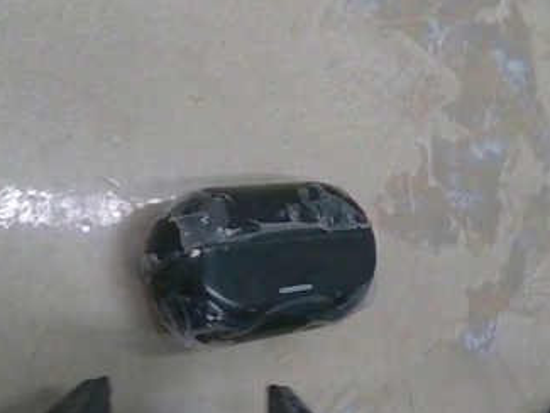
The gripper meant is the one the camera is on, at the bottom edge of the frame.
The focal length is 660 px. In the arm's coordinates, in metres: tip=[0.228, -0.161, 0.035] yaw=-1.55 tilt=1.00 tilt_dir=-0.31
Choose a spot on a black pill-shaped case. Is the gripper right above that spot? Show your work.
Black pill-shaped case: at (242, 263)
Where the gripper would land: (145, 391)
Offset right in the picture ~ 0.015 m
Offset up in the picture ~ 0.031 m
Picture right, in the arm's axes = (cos(yaw), sin(yaw)) = (cos(-1.55), sin(-1.55)) = (0.021, -1.000)
Picture up, in the arm's axes = (-sin(yaw), cos(yaw)) = (1.000, 0.021)
Move = offset right * picture right + offset up * picture up = 0.015 * (0.021, -1.000) + 0.031 * (1.000, 0.021) = (0.031, -0.014) m
Goal = tip + move = (0.228, -0.161) + (0.031, -0.014) = (0.259, -0.175) m
Distance to move = sqrt(0.031**2 + (-0.014)**2) = 0.034 m
Lined up (within 0.02 m)? 0.034 >= 0.02, so no
